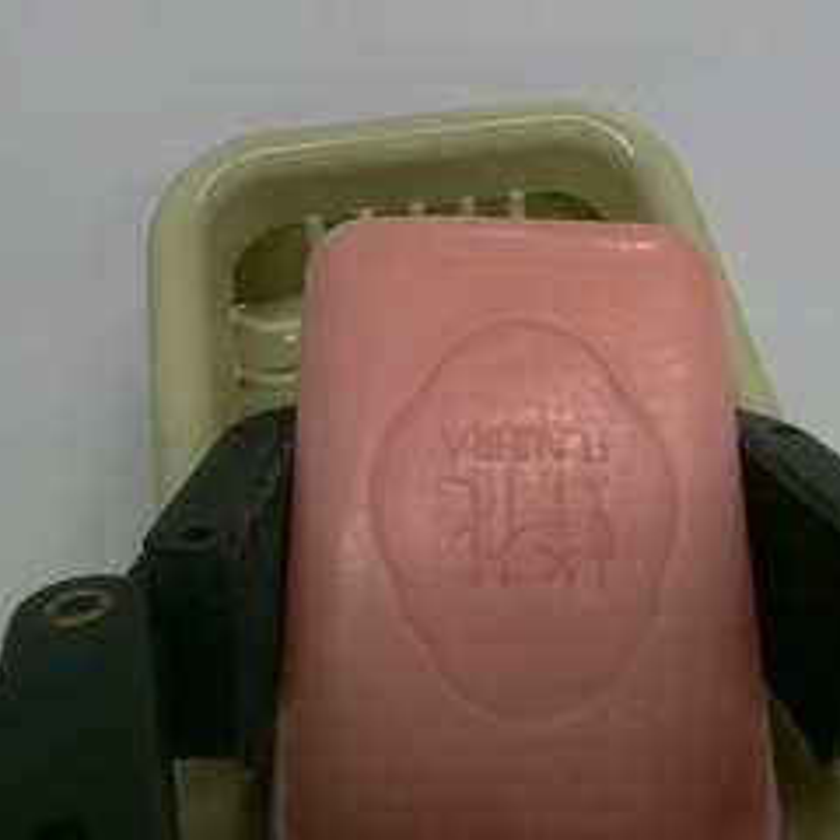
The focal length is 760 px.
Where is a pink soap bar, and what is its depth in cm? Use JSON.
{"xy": [526, 701], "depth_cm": 7.4}
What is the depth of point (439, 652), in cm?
7.5
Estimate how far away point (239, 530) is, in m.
0.07
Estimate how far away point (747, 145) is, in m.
0.16
